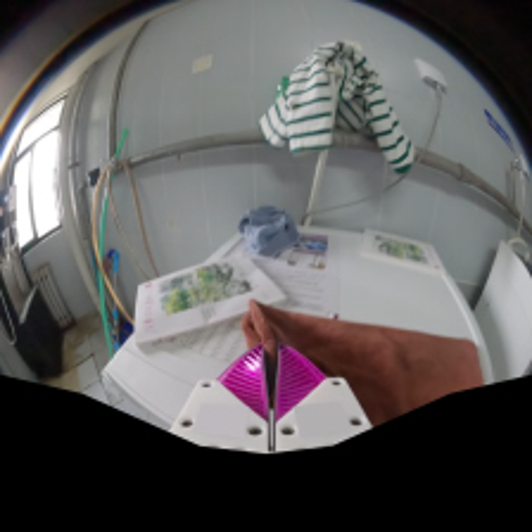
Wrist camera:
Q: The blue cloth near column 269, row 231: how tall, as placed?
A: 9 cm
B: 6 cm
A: B: 6 cm
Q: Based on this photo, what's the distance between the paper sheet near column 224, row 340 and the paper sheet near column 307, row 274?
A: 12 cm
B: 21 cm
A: B: 21 cm
